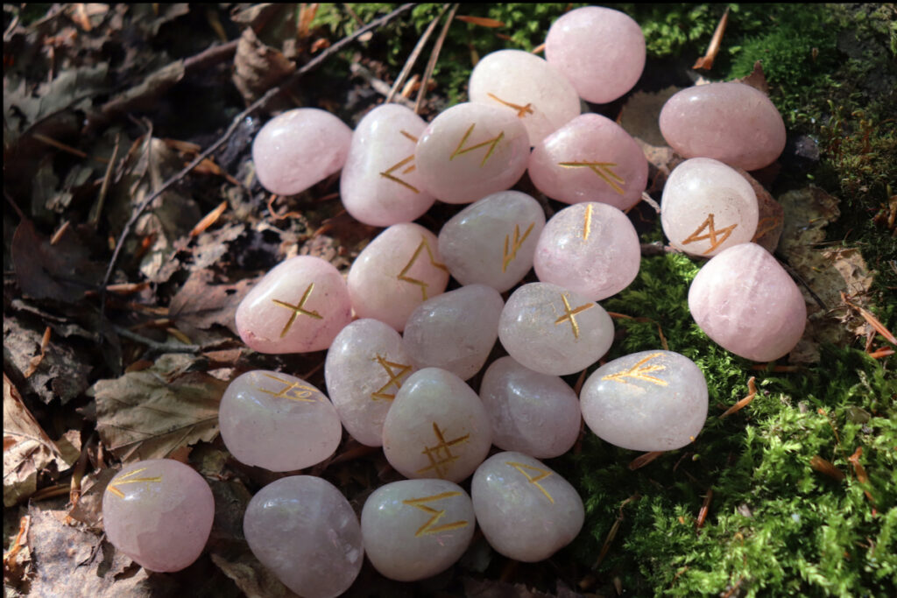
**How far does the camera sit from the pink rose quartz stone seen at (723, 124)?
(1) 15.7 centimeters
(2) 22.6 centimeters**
(1) 15.7 centimeters

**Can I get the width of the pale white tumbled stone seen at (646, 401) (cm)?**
1.6 centimeters

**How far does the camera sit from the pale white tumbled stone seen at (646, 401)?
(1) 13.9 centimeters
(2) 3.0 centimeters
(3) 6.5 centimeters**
(1) 13.9 centimeters

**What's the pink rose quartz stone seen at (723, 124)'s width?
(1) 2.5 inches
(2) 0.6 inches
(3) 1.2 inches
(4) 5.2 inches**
(2) 0.6 inches

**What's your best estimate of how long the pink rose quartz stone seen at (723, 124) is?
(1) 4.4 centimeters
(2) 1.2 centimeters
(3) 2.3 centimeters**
(3) 2.3 centimeters

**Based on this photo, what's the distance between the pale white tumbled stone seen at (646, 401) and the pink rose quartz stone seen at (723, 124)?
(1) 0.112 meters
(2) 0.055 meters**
(2) 0.055 meters

